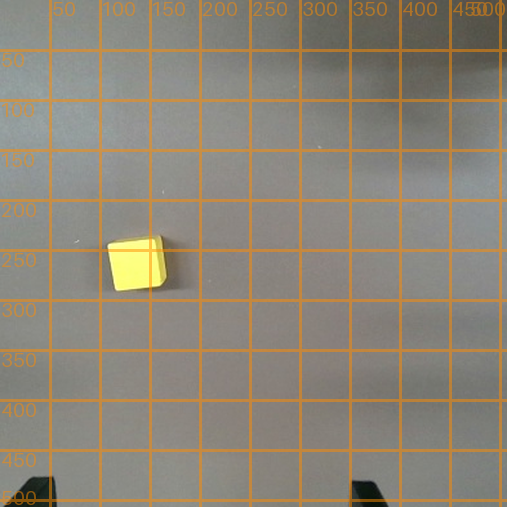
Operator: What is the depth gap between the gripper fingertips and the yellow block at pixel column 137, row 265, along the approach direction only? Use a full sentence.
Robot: Counting only the direction the gripper points, the yellow block at pixel column 137, row 265 is ahead of the jaw tips by 14.4 inches.
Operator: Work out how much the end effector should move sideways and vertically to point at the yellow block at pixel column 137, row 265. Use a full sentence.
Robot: The in-plane displacement between the gripper axis and the yellow block at pixel column 137, row 265 amounts to 3.7 inches left and 2.6 inches up.
